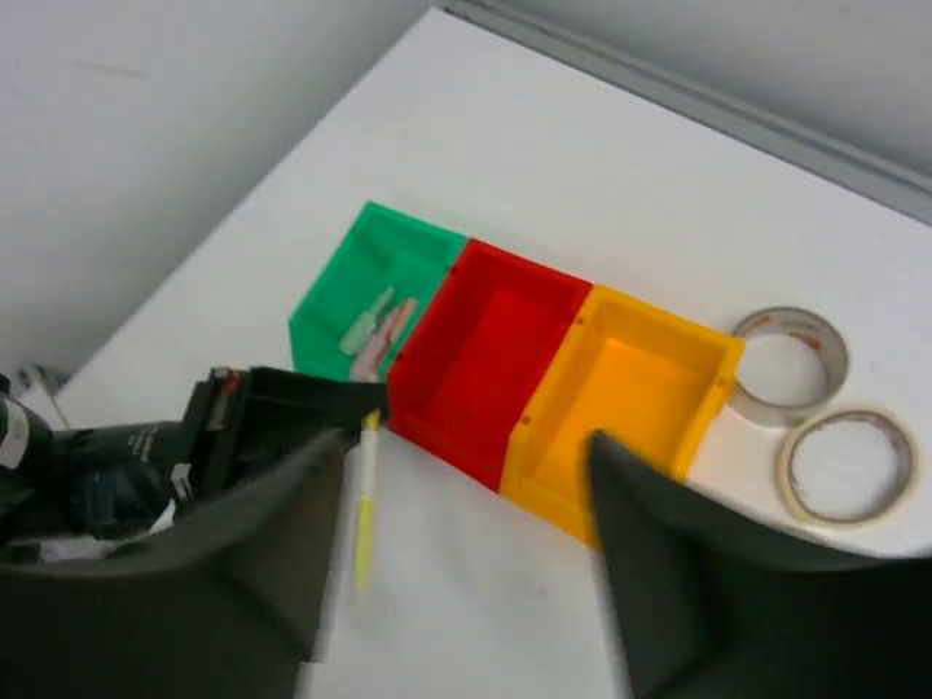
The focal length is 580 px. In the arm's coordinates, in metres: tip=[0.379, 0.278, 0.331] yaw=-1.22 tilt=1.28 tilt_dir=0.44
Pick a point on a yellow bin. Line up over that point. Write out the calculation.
Yellow bin: at (635, 372)
Spot straight below the gripper: (597, 554)
Gap right in the picture ≈ 0.047 m
Gap up in the picture ≈ 0.145 m
Picture right, in the arm's axes = (cos(yaw), sin(yaw)) = (cos(-1.22), sin(-1.22)) = (0.344, -0.939)
Picture up, in the arm's axes = (-sin(yaw), cos(yaw)) = (0.939, 0.344)
Move = gap right · picture right + gap up · picture up = 0.047 · (0.344, -0.939) + 0.145 · (0.939, 0.344) = (0.152, 0.006) m
New position = tip + move = (0.379, 0.278) + (0.152, 0.006) = (0.531, 0.284) m
Distance to move = √(0.152² + 0.006²) = 0.152 m
Lined up to begin with (within 0.02 m)? 0.152 ≥ 0.02, so no
